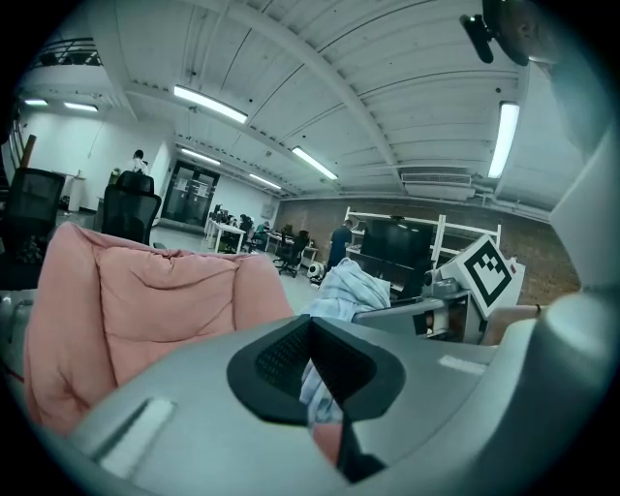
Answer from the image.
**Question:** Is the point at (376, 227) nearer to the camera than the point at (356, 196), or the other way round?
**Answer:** point at (376, 227)

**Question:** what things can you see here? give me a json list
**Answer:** ["pink padded chair", "black office chairs", "ceiling lights", "large black screen", "light blue cloth", "black and white marker", "black gripper", "desks", "people"]

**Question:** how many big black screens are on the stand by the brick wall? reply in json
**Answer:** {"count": 1}

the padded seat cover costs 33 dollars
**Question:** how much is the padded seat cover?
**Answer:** 33 dollars

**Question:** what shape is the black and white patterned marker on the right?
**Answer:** square, tilted

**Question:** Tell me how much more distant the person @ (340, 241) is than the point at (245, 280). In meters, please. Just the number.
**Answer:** 2.20

